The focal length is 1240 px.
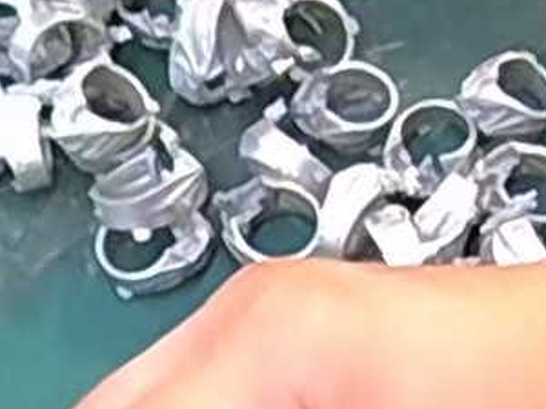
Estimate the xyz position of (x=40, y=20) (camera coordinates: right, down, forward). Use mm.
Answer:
(-62, -50, 343)

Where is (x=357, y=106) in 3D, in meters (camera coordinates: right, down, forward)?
(0.024, -0.027, 0.344)

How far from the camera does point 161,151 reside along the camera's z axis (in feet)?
1.097

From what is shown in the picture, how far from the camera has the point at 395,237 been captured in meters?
0.298

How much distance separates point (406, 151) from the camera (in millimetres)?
324

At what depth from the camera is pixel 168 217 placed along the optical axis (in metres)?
0.319

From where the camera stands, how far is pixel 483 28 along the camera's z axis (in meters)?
0.351

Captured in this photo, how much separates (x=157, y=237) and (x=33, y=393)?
50 millimetres

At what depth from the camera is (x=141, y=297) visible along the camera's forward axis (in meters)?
0.326

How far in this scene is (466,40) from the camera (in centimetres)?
35.0

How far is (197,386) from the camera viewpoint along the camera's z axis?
19.8 cm

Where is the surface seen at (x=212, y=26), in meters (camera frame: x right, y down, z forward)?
(-0.016, -0.048, 0.334)

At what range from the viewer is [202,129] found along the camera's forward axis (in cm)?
34.9
